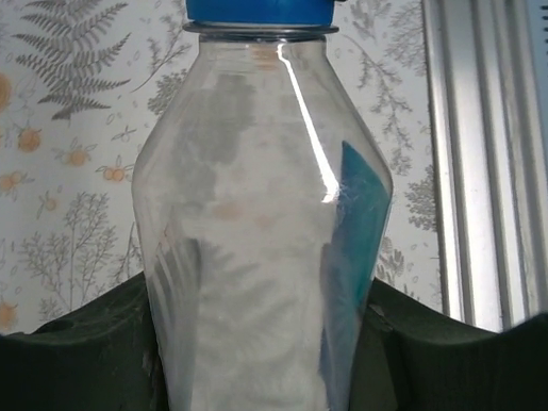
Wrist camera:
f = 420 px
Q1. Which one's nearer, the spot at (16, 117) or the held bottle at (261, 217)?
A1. The held bottle at (261, 217)

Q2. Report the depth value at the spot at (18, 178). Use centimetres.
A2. 32.6 centimetres

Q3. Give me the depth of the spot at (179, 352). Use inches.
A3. 3.4 inches

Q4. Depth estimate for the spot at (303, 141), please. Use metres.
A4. 0.075 metres

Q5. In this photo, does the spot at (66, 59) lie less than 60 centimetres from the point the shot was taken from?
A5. Yes

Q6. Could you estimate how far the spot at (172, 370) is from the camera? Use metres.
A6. 0.088 metres

